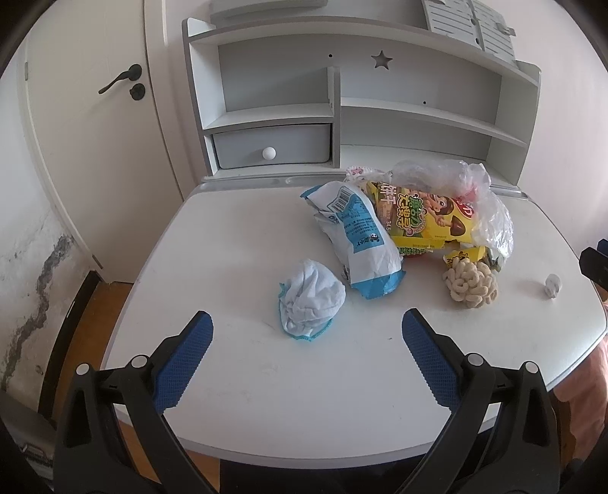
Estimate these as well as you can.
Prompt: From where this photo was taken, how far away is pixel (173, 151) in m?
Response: Maybe 0.554 meters.

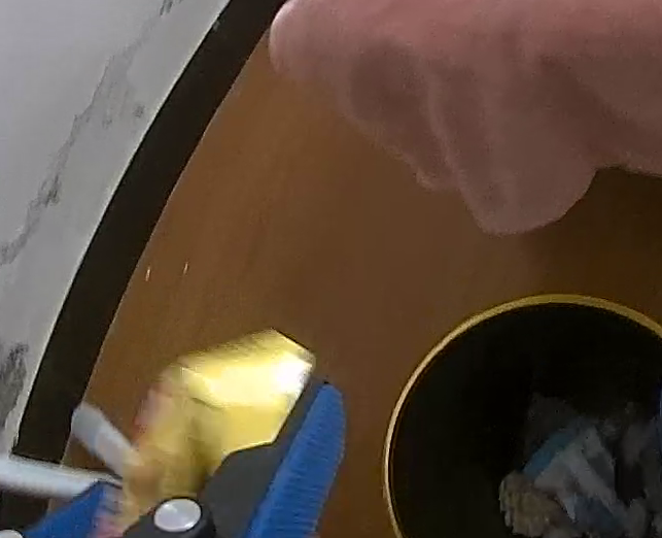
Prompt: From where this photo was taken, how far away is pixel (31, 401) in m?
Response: Maybe 1.005 meters.

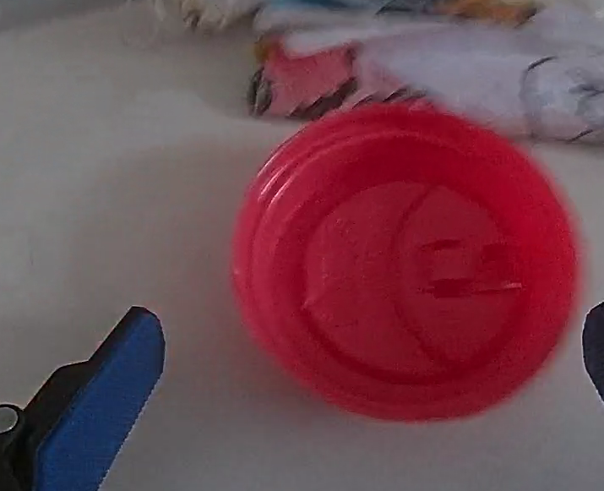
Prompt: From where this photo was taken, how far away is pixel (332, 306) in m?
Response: Maybe 0.131 meters.

